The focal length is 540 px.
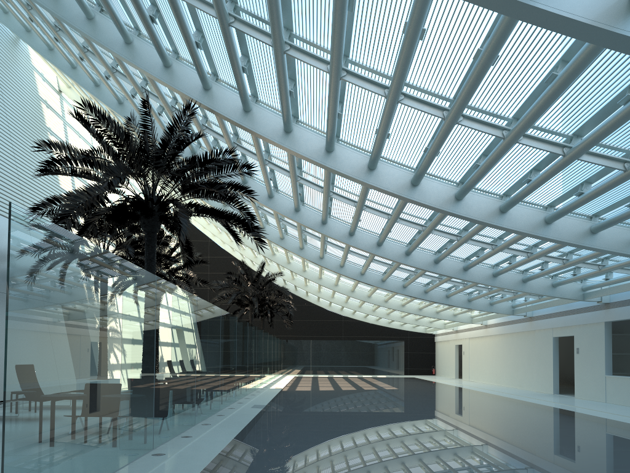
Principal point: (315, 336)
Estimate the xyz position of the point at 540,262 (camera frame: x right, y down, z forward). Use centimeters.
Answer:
(669, -218, 1591)

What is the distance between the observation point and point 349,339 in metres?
41.9

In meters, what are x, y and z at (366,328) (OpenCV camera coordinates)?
(4.07, -0.61, 41.99)

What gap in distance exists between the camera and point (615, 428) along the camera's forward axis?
11.4 m

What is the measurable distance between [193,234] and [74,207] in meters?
32.2

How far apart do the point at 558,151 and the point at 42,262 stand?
24.1ft

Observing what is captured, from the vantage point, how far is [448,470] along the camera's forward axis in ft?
23.1

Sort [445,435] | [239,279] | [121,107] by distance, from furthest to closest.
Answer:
[239,279] > [121,107] > [445,435]

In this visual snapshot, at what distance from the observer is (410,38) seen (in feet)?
21.5

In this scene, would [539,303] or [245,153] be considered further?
[539,303]

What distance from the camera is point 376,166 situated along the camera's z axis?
11.1 metres

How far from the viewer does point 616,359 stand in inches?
746

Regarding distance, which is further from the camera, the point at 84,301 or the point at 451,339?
the point at 451,339

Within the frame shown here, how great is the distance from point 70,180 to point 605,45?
872 inches

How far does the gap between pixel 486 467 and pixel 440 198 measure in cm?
605

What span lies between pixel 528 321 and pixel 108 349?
21.0 metres

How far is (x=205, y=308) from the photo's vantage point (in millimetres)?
11942

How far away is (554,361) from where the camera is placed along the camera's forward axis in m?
21.2

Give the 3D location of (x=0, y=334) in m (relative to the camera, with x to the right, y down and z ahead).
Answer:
(-8.83, -0.06, 15.09)

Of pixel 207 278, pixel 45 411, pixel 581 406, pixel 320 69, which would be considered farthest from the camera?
pixel 207 278

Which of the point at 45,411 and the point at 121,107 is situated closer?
the point at 45,411

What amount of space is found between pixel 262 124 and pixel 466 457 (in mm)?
7758

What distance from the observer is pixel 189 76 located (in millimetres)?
11205
